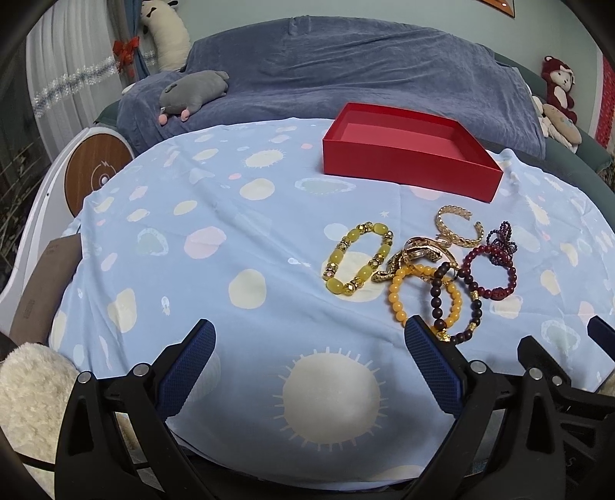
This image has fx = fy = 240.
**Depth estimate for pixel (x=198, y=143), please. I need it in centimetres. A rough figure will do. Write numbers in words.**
Forty-five centimetres

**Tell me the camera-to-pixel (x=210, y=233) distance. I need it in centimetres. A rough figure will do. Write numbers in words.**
Twenty-four centimetres

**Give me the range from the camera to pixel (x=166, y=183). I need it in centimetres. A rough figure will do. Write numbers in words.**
Thirty-three centimetres

